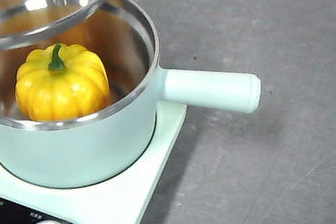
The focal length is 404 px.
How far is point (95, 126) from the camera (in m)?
0.278
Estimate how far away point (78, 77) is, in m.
0.339
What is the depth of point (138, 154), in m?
0.353
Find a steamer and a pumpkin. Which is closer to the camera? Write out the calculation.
Steamer: at (74, 149), depth ≈ 29.3 cm
Pumpkin: at (62, 82), depth ≈ 33.6 cm
Compare the depths: 29.3 < 33.6
Answer: steamer
